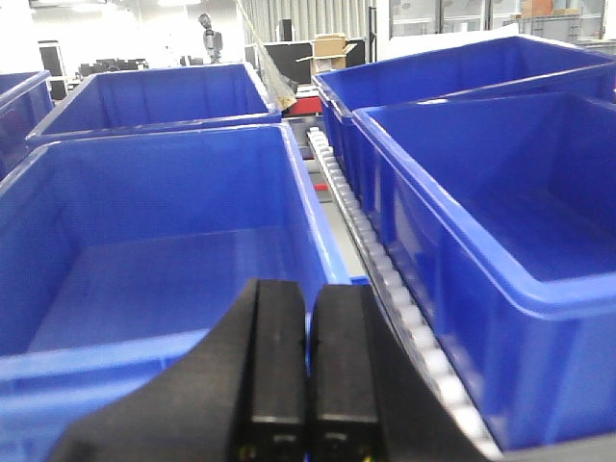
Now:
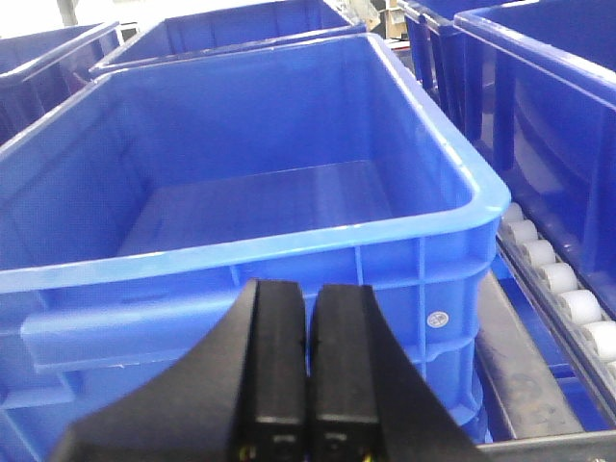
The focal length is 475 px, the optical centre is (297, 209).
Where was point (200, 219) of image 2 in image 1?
[127, 281]
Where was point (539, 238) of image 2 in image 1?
[411, 302]
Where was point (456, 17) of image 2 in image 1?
[354, 114]
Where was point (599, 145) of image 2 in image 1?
[440, 244]
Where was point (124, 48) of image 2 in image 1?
[58, 112]
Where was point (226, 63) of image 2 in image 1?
[157, 141]
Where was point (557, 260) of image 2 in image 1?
[422, 321]
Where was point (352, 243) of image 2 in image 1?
hidden
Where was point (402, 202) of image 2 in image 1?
[303, 275]
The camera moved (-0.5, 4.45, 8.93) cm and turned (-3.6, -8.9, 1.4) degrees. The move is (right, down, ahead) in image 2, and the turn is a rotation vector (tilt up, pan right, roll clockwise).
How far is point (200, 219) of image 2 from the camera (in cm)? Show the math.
In image 1: (127, 281)
Lens distortion: small
Corrected for the turn = (127, 281) rotated by (3.6, 8.9, -1.4) degrees = (209, 251)
Parallax in y = 251 - 219 = 32 px
Pixels from centre = 251 - 209 = 42 px
Depth = (focal length * move down - pixels from centre * move ahead) / parallax = (475 * 4.45 - 42 * 8.93) / 32 = (2113.75 - 375.06) / 32 = 1738.69 / 32 = 54.3 cm
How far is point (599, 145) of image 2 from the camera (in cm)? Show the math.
In image 1: (440, 244)
Lens distortion: small
Corrected for the turn = (440, 244) rotated by (3.6, 8.9, -1.4) degrees = (525, 211)
Parallax in x = 525 - 599 = -74 px
Pixels from centre = 525 - 297 = 228 px
Depth = (focal length * move right - pixels from centre * move ahead) / parallax = (475 * (-0.5) - 228 * 8.93) / (-74) = (-237.5 - 2036.04) / (-74) = -2273.54 / (-74) = 30.7 cm
